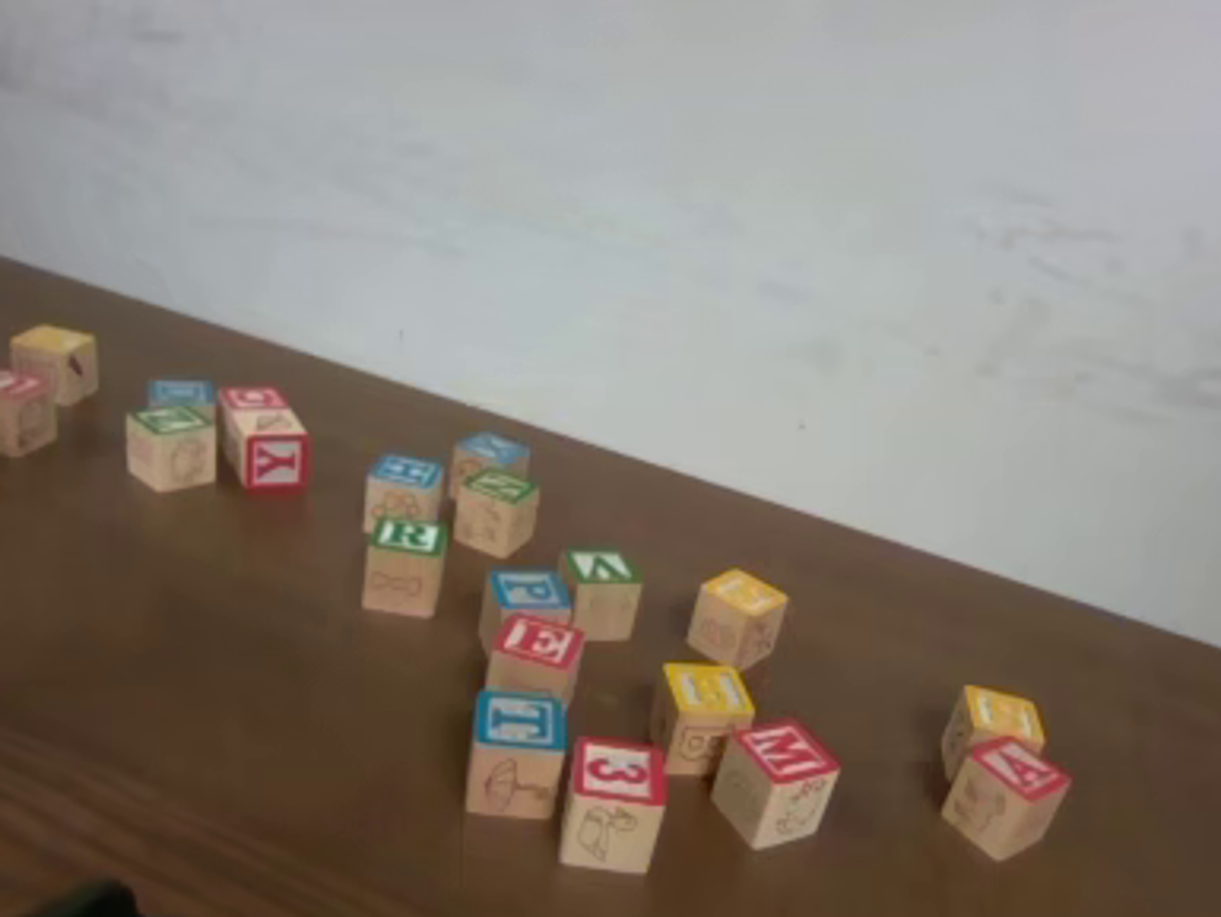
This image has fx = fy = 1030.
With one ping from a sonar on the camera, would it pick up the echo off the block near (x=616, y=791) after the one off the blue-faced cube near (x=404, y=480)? No
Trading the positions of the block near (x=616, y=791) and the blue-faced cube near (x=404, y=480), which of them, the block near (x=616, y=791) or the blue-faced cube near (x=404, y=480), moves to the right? The blue-faced cube
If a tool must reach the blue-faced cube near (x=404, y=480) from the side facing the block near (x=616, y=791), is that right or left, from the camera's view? Right
